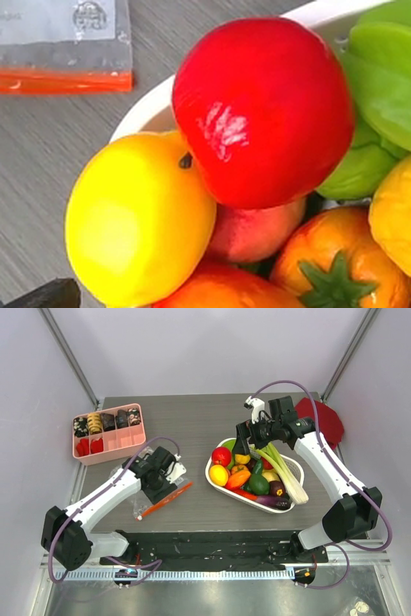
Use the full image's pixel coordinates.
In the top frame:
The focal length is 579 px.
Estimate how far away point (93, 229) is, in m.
0.25
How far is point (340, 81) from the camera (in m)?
0.22
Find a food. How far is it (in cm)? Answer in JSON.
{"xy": [262, 111], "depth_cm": 21.4}
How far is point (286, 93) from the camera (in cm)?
21.3
